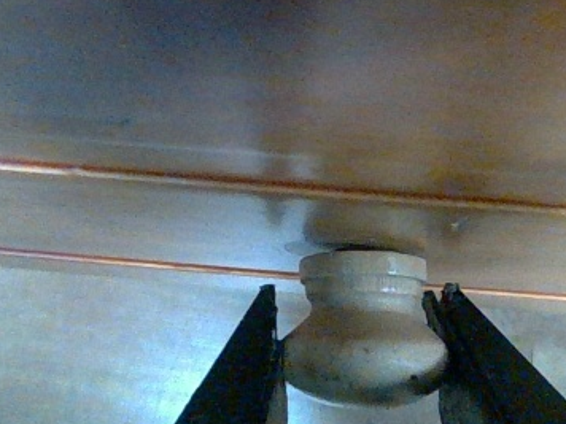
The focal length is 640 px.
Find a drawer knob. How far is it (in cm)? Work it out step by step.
Location: (366, 331)
Edge pixels: (365, 250), (365, 405)
Apparent span = 405 - 250 = 155 px
Actual span ≈ 2.0 cm
Distance from the camera = focal length * actual span / apparent span = 640 * 2.0 / 155 = 8.3 cm
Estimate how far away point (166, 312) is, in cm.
41.2
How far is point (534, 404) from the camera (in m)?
0.073
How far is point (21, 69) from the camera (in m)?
0.060
